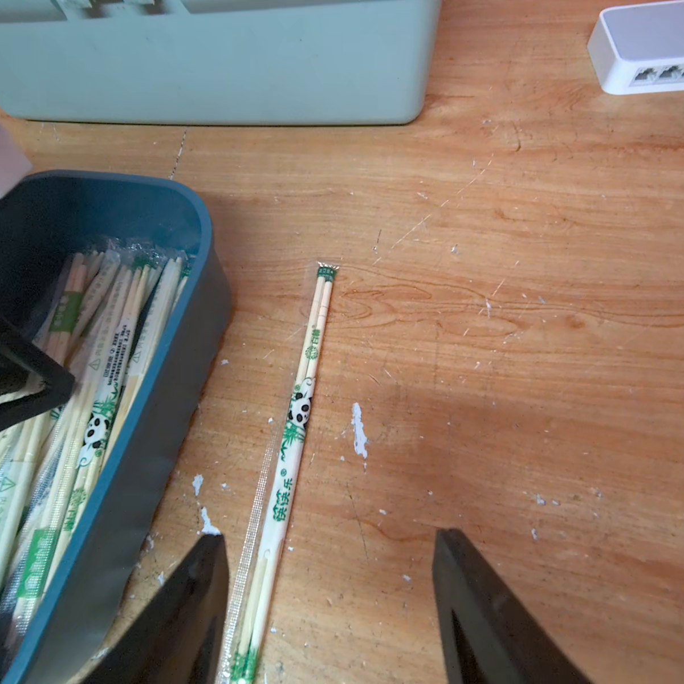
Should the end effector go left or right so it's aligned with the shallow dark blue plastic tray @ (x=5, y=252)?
Left.
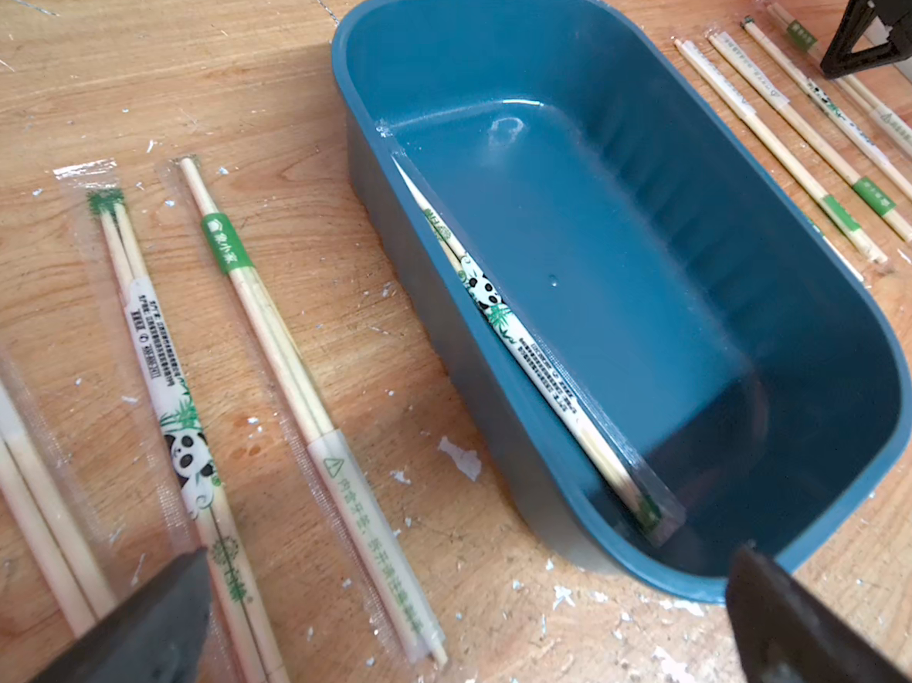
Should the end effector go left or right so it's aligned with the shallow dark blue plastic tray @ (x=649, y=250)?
Right.
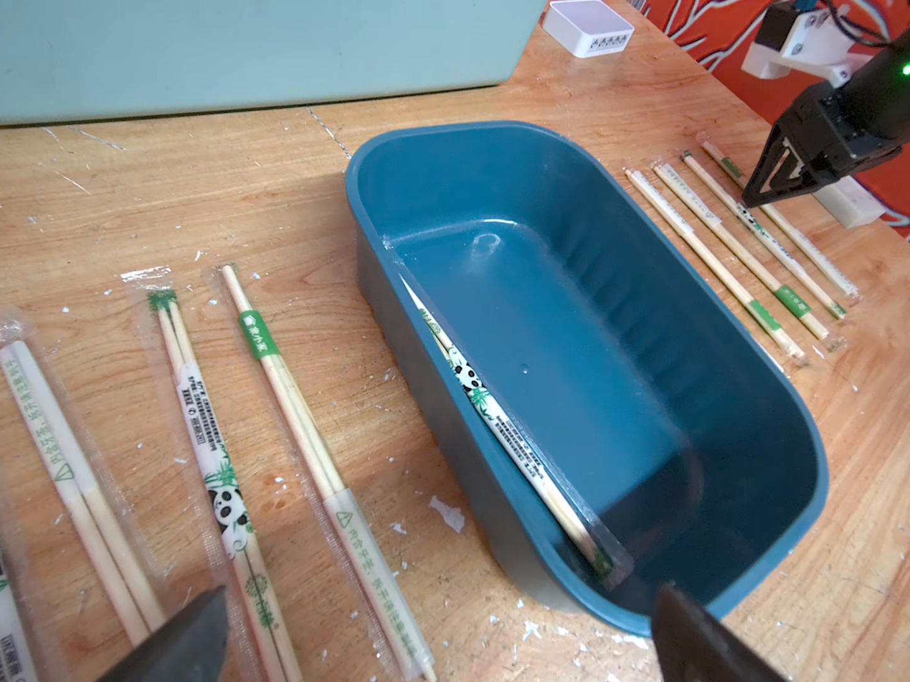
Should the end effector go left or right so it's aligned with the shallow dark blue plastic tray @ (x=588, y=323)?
Right.
